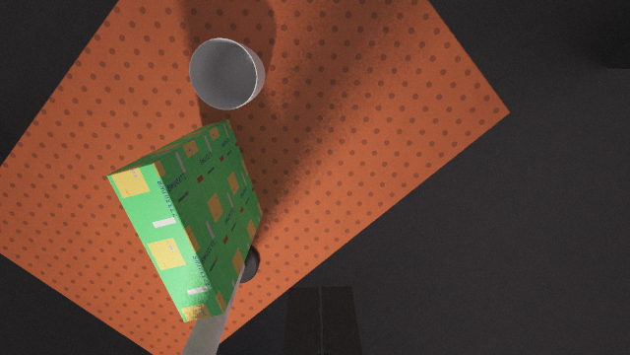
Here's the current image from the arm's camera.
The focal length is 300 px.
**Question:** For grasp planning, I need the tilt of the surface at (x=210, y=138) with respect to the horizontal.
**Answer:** 90°

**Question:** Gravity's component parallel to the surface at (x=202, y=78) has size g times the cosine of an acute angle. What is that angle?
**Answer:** 2°

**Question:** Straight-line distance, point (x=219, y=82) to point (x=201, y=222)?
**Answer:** 249 mm

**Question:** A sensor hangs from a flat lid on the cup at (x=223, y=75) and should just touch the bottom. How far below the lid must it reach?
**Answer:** 87 mm

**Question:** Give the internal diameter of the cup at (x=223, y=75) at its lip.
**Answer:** 85 mm

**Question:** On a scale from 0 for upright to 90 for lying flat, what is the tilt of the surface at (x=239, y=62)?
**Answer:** 90°

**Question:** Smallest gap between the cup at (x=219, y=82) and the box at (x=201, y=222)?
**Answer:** 31 mm

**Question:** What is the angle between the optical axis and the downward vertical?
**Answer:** 20°

